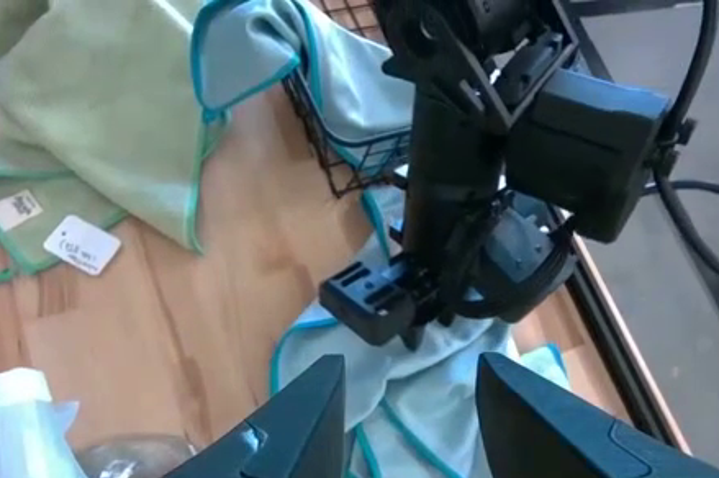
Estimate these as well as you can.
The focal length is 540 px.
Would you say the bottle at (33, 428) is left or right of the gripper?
Left.
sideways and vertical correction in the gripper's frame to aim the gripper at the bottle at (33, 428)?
Left: 0.113 metres, down: 0.038 metres.
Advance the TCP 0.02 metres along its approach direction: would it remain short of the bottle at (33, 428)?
Yes.
